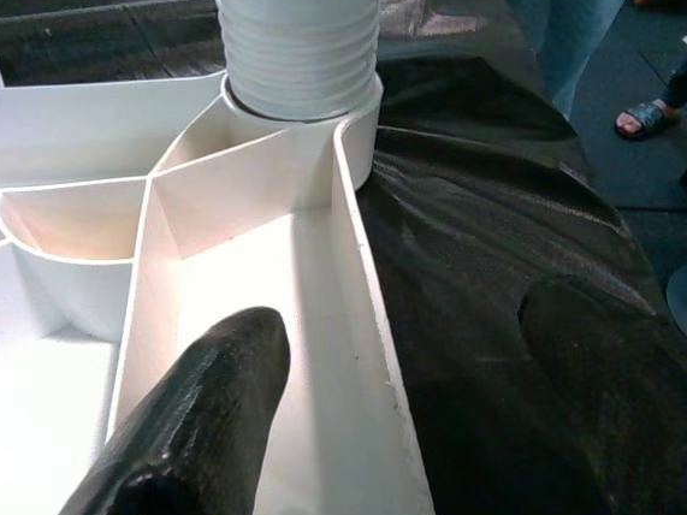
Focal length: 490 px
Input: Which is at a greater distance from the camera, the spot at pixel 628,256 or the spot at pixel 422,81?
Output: That's the spot at pixel 422,81.
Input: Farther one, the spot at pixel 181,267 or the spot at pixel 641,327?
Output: The spot at pixel 181,267 is the farther one.
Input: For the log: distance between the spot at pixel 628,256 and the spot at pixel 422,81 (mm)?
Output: It comes to 124 millimetres.
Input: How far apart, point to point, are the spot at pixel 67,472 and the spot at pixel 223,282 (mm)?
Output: roughly 71 millimetres
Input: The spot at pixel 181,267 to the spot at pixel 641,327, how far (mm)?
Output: About 150 millimetres apart.
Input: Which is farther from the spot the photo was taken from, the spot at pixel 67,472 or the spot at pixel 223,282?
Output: The spot at pixel 223,282 is further.
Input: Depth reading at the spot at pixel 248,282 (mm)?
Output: 175 millimetres or so.
